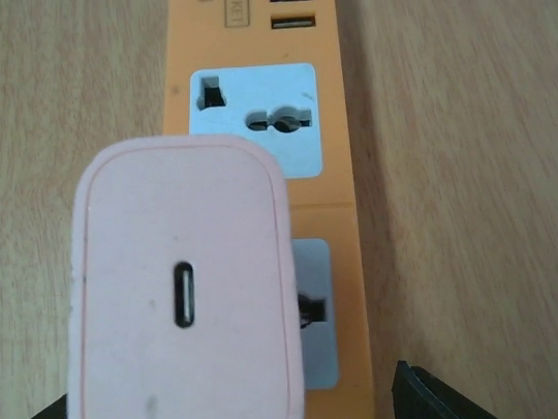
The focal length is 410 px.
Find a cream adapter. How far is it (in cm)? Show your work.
Position in the image: (185, 392)
Endpoints: (71, 311), (298, 311)
Size in pixels = 298 - 71 = 227 px
Physical size ≈ 2.8 cm
Depth = focal length × physical size / size in pixels = 410 × 2.8 / 227 = 5.1 cm
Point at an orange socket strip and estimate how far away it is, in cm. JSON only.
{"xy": [213, 33], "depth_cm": 11.4}
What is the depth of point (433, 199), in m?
0.129
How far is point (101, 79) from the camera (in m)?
0.149
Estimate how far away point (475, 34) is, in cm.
14.6
